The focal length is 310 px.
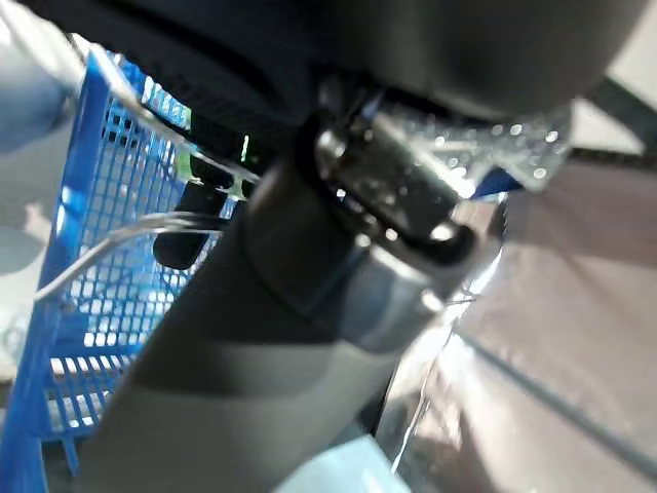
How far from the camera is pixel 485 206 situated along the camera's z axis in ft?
2.23

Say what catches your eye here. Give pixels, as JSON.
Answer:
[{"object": "wire handle", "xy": [154, 221]}]

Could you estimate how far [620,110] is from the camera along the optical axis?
10.15 inches

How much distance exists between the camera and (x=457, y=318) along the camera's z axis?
82.5 centimetres
